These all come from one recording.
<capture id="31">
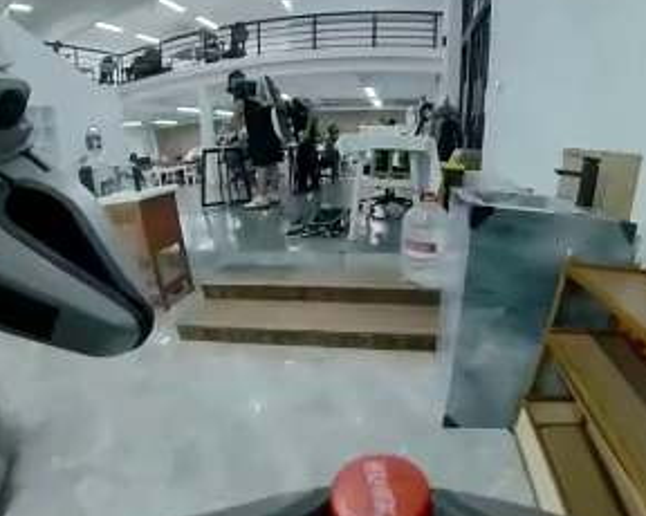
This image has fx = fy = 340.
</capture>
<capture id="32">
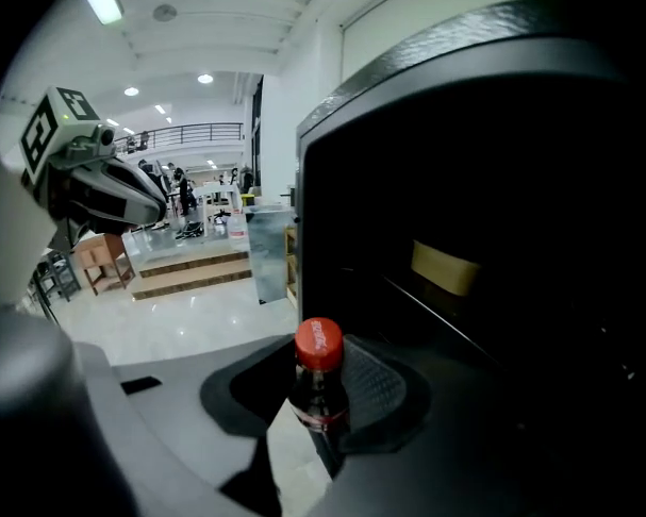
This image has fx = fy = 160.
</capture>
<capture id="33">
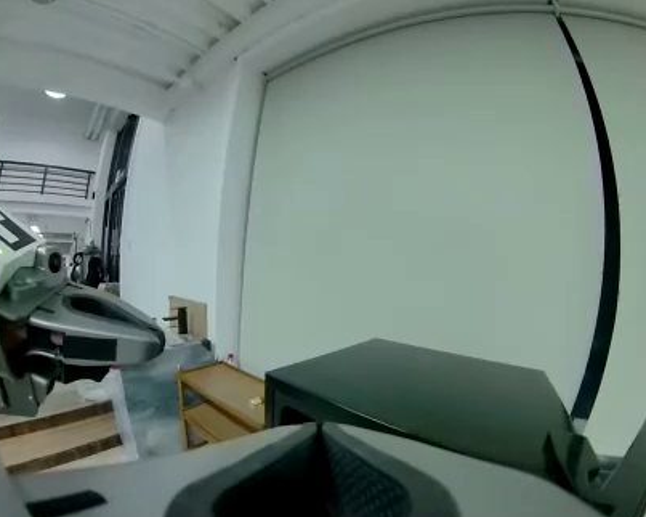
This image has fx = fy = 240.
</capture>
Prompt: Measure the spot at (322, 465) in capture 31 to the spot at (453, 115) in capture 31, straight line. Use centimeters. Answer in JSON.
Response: {"answer_cm": 605}

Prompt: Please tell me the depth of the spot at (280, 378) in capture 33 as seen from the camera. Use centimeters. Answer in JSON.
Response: {"answer_cm": 30}

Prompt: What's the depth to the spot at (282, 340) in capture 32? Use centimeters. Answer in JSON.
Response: {"answer_cm": 9}

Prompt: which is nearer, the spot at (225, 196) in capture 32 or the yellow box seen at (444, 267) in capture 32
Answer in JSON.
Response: {"answer": "yellow box seen at (444, 267) in capture 32"}

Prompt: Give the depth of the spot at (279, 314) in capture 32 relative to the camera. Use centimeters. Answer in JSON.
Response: {"answer_cm": 135}

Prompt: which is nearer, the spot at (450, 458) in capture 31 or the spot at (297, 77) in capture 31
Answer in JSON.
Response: {"answer": "spot at (450, 458) in capture 31"}

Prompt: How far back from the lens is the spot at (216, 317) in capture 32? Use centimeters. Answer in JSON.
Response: {"answer_cm": 121}

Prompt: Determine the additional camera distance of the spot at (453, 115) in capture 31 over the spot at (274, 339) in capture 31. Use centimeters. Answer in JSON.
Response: {"answer_cm": 380}

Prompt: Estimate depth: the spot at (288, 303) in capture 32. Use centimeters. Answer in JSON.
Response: {"answer_cm": 149}

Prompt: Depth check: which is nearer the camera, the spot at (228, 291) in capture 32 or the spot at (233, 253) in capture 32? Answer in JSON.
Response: {"answer": "spot at (228, 291) in capture 32"}

